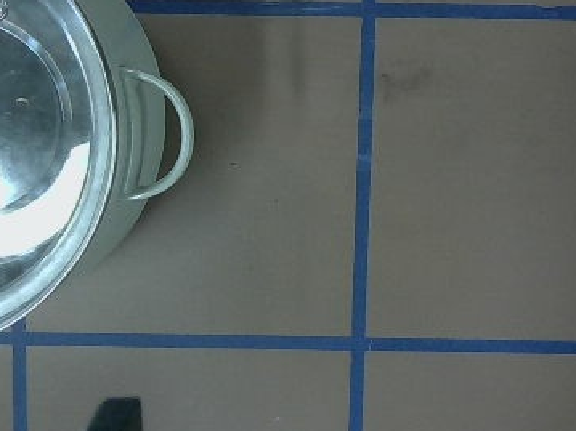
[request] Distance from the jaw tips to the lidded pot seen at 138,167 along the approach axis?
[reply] about 28.0 centimeters
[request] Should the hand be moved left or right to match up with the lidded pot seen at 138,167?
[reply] left
